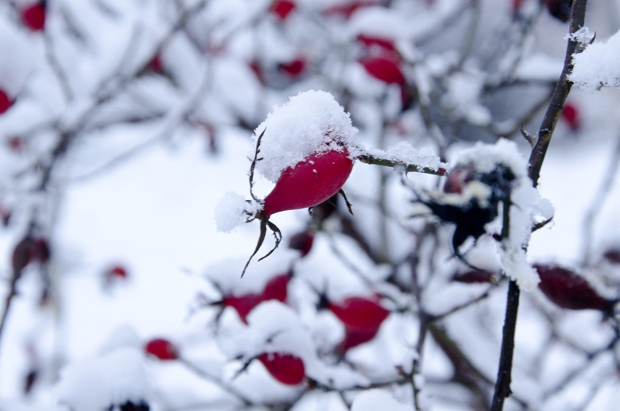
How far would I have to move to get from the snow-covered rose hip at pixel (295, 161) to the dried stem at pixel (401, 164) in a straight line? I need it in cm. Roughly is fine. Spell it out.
two centimetres
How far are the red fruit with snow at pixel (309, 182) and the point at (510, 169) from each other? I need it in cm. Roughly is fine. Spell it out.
four centimetres
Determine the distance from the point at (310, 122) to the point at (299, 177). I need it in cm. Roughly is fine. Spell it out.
one centimetre
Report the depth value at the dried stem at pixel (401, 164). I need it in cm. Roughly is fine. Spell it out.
nine centimetres
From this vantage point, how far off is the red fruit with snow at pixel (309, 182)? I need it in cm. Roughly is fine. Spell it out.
ten centimetres
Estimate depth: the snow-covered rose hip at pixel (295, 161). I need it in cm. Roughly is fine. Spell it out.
ten centimetres
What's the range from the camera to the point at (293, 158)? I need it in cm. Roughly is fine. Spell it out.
ten centimetres
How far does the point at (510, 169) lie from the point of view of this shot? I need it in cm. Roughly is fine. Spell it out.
ten centimetres
